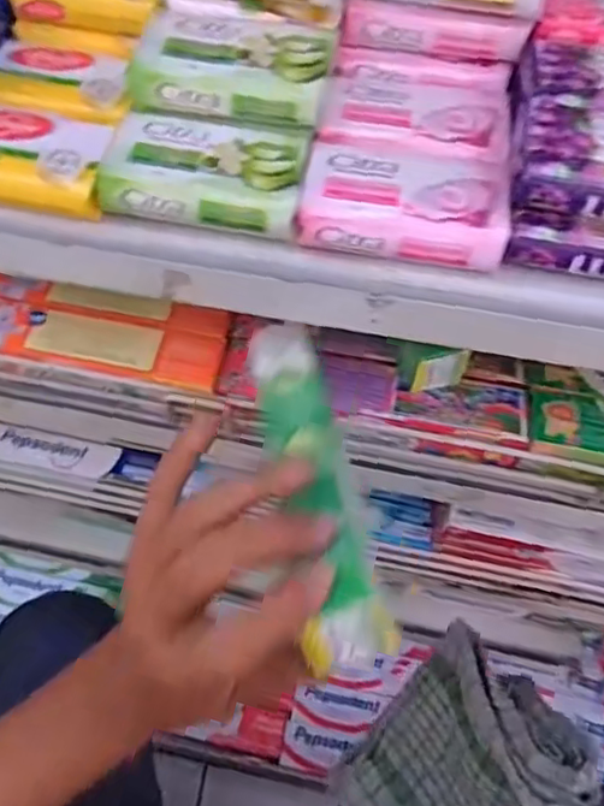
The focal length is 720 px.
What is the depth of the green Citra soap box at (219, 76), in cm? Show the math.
Edges: (132, 57), (326, 80)
Real size ≈ 8.4 cm
Size in pixels = √((326 − 132)² + (80 − 57)²) = 195 px
Distance = focal length × real size ÷ size in pixels = 720 × 8.4 ÷ 195 = 31.0 cm
